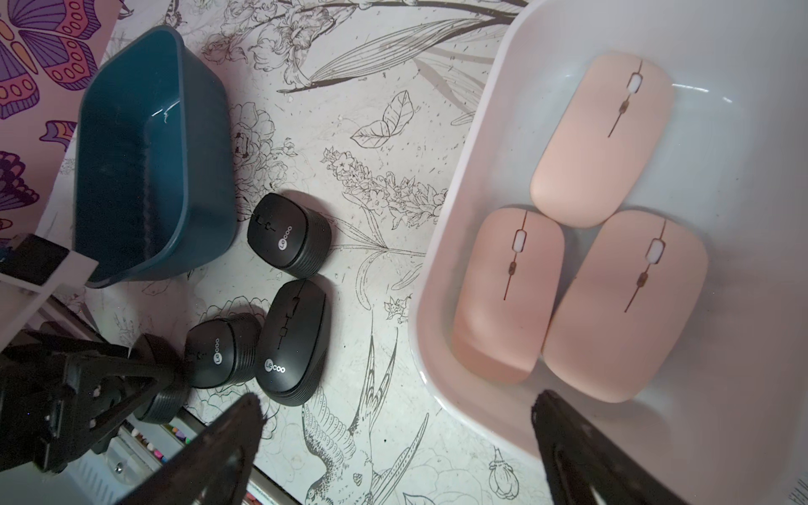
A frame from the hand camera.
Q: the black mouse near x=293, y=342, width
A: 5.8 centimeters
